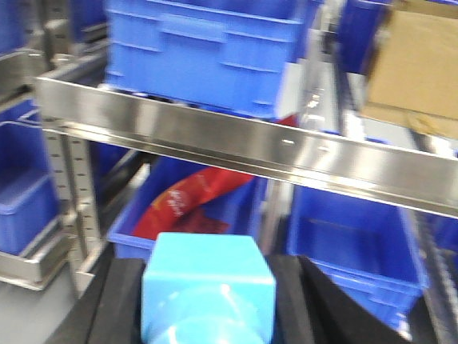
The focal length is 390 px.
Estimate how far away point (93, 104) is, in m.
0.755
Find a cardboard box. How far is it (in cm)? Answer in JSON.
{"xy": [415, 64], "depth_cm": 67.8}
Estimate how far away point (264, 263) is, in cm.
10.2
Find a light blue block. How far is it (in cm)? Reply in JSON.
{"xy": [207, 319], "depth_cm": 8.5}
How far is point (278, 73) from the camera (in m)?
0.718
